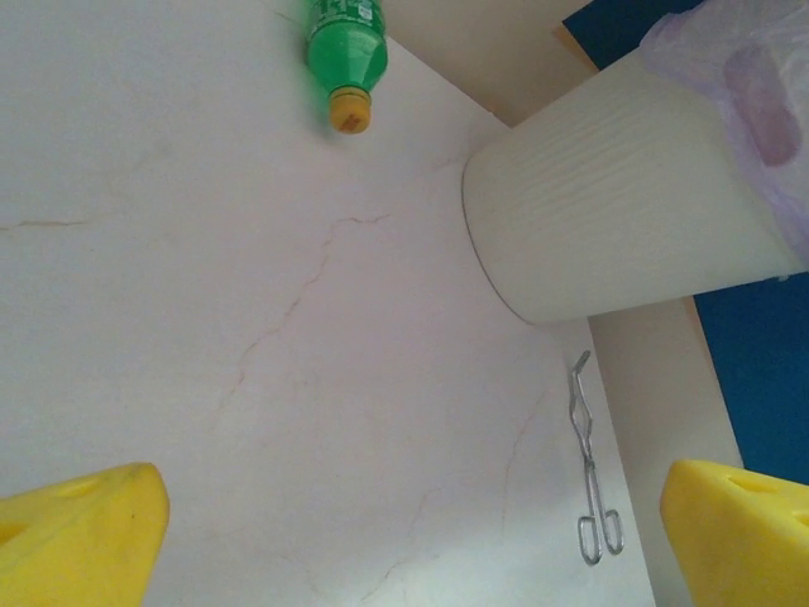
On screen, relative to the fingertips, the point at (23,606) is lower.
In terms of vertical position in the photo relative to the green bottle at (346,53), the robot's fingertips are further down.
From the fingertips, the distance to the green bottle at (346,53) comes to 34.2 cm.
